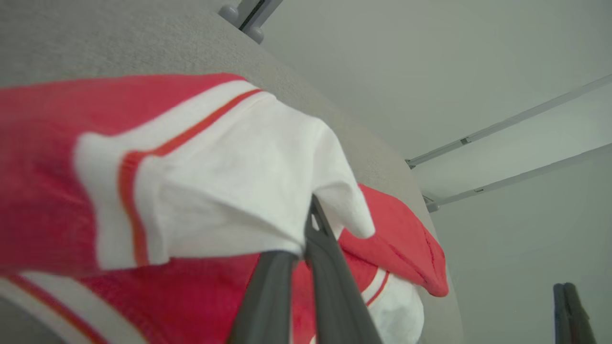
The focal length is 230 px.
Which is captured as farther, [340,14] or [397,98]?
[397,98]

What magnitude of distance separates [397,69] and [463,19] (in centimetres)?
19.2

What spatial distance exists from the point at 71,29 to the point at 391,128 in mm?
968

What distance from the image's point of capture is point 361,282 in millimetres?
162

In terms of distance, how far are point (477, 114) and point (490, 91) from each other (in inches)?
4.83

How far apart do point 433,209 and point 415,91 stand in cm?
72.6

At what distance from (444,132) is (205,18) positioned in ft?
3.46

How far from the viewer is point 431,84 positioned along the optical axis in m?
0.76

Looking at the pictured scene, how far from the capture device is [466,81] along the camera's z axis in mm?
756

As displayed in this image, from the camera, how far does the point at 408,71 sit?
2.306 feet

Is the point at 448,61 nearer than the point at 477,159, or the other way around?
the point at 448,61

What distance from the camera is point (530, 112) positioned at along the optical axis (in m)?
0.90

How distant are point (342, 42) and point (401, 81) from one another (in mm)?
256

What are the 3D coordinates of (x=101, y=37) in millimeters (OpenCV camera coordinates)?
(-119, -86, 129)

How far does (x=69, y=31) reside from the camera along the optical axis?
11.6 cm

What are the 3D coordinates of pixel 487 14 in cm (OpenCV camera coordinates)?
(45.8, -42.8, 55.8)

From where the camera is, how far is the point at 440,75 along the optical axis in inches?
28.64

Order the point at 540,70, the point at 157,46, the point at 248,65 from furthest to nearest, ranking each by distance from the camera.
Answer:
the point at 540,70 → the point at 248,65 → the point at 157,46

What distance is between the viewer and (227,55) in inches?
8.34

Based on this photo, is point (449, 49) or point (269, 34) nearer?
point (269, 34)

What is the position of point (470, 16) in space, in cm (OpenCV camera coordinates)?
(41.1, -42.0, 55.8)

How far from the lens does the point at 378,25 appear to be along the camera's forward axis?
0.56 m

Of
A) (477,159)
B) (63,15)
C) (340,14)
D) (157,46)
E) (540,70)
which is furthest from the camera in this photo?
(477,159)
